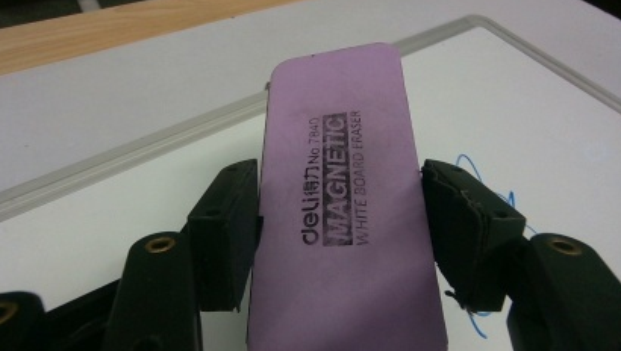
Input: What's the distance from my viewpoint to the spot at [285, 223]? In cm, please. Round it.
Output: 9
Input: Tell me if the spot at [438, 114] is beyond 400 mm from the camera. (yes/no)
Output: no
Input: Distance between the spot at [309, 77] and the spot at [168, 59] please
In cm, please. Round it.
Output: 19
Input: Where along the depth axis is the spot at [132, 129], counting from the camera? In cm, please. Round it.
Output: 21
